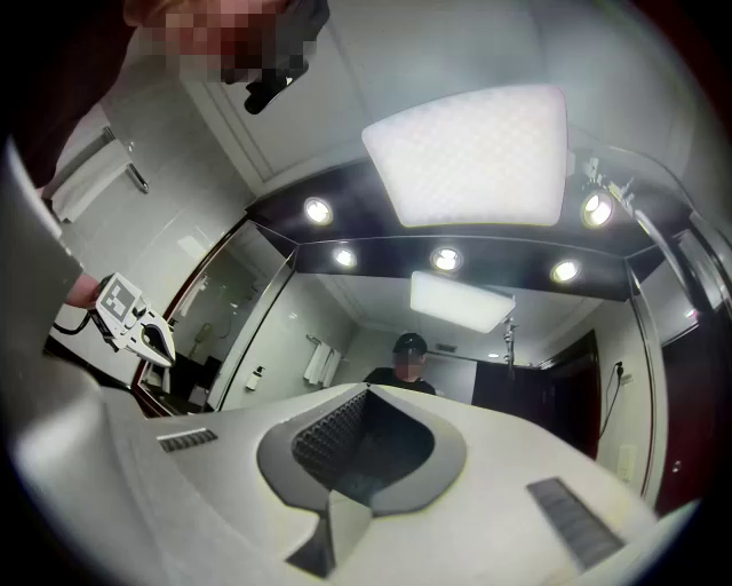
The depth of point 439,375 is 191.7 centimeters.
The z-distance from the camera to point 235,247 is 80.3 centimeters.
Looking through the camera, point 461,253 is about 63.0 centimeters away.
